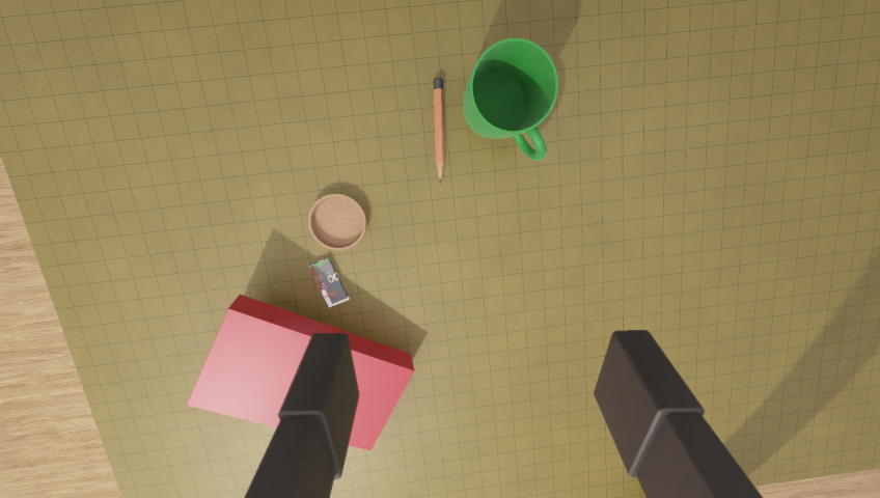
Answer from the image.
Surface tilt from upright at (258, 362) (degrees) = 80
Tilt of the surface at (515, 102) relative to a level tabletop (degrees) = 0
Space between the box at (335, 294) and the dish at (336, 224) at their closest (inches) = 0.5
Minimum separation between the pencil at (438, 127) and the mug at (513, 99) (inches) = 0.8
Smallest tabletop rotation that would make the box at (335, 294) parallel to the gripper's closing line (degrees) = 69
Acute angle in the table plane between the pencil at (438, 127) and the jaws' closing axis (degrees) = 89
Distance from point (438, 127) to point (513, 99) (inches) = 3.4
